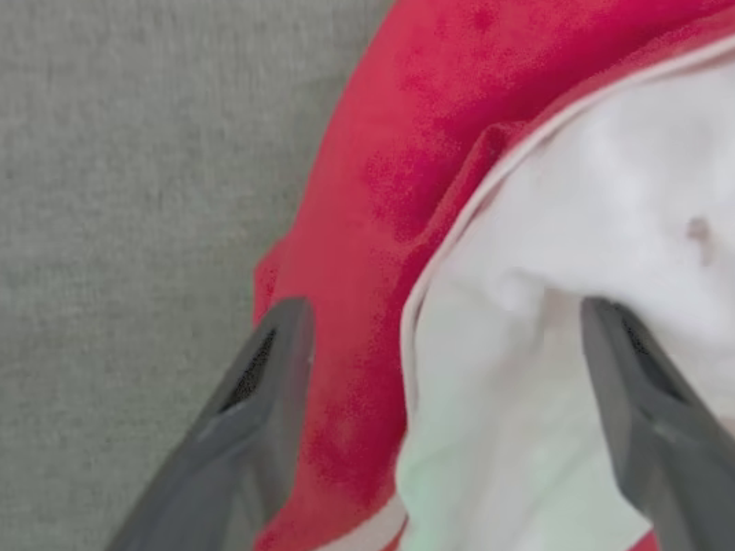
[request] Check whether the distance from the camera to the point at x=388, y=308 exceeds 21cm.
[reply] no
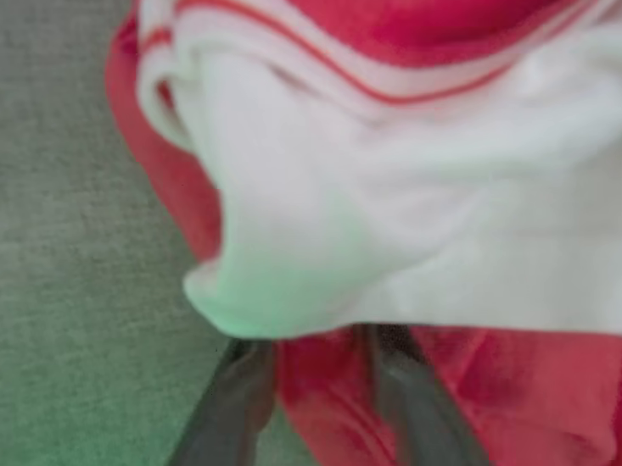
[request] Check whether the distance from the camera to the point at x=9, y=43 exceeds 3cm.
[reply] yes
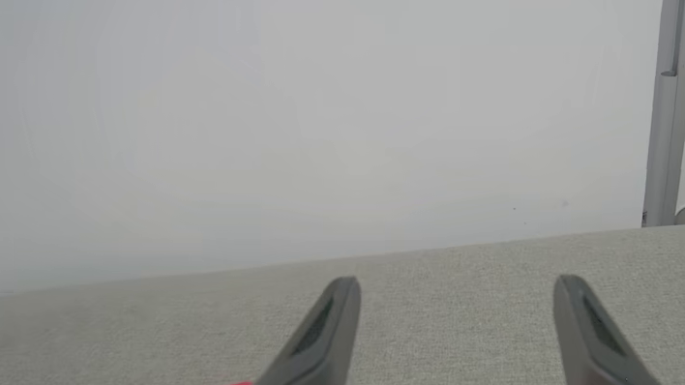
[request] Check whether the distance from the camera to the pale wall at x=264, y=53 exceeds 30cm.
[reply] yes
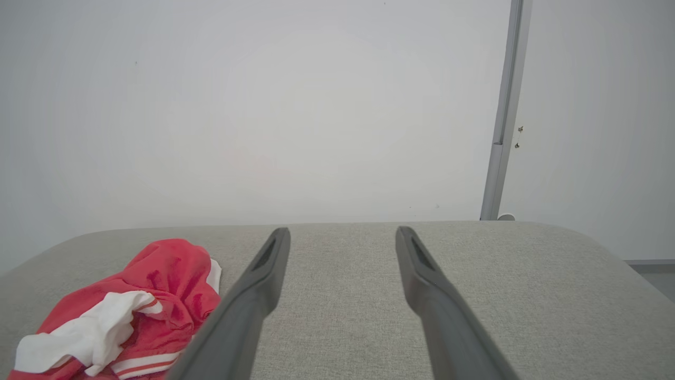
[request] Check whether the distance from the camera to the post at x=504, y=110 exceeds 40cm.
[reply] yes
